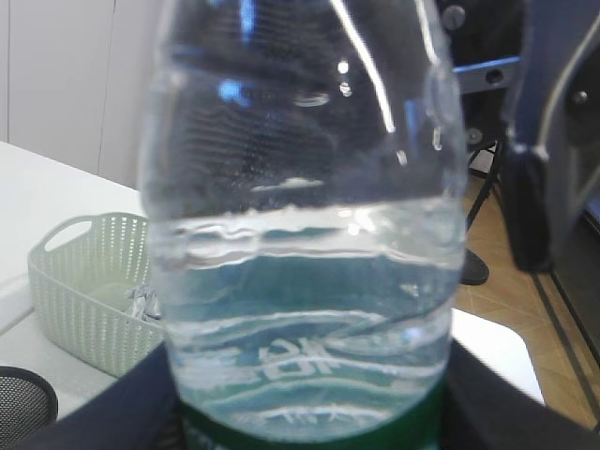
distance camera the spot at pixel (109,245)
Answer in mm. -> 580 mm
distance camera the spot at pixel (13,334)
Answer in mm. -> 508 mm
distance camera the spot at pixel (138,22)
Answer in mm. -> 1608 mm
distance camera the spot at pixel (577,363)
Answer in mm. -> 2164 mm
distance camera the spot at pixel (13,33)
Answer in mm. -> 1147 mm
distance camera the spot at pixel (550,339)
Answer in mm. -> 2282 mm
